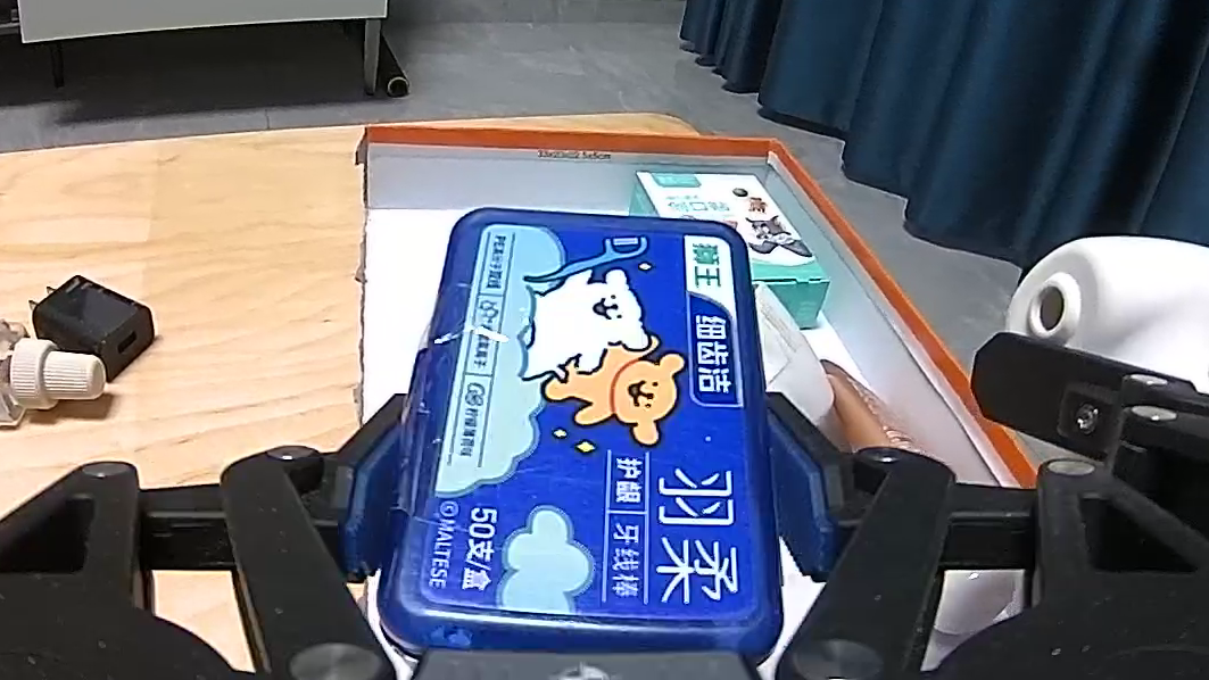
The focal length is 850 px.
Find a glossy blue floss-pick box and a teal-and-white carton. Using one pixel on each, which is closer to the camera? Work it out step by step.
Glossy blue floss-pick box: pixel (594, 433), depth ≈ 12.7 cm
Teal-and-white carton: pixel (783, 235), depth ≈ 41.4 cm
Comparison: 12.7 < 41.4
Closer to the camera: glossy blue floss-pick box
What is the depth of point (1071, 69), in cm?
108.2
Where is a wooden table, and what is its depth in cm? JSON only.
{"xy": [25, 467], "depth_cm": 25.8}
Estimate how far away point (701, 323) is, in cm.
14.4
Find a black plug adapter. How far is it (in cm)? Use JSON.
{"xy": [93, 325], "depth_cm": 30.1}
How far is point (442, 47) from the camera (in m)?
1.716
